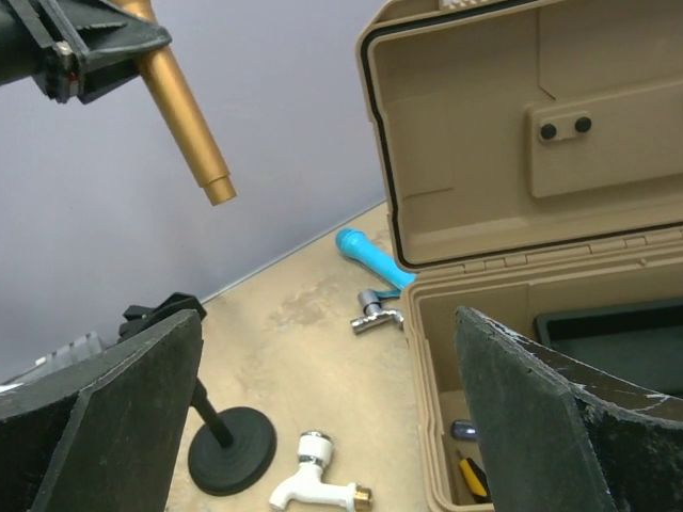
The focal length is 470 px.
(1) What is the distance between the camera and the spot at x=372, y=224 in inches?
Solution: approximately 34.4 in
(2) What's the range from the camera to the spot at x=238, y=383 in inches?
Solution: approximately 25.1 in
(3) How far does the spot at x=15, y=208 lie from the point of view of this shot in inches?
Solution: approximately 25.3 in
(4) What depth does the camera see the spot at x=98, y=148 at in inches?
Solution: approximately 26.4 in
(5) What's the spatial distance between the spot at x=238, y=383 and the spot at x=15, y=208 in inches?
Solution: approximately 15.9 in
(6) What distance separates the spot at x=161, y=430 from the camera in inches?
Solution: approximately 4.4 in
